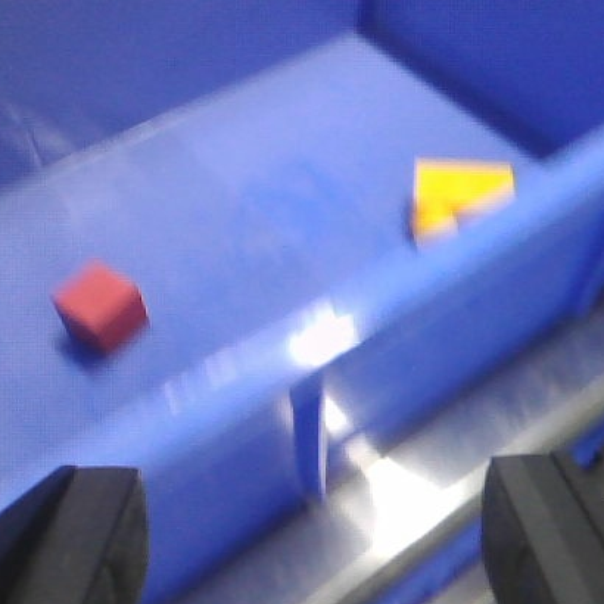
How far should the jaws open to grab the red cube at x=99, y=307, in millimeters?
About 47 millimeters
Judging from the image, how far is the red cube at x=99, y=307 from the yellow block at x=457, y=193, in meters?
About 0.229 meters
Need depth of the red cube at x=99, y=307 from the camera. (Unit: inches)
About 16.0 inches
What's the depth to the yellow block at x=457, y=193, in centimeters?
About 45.9 centimeters
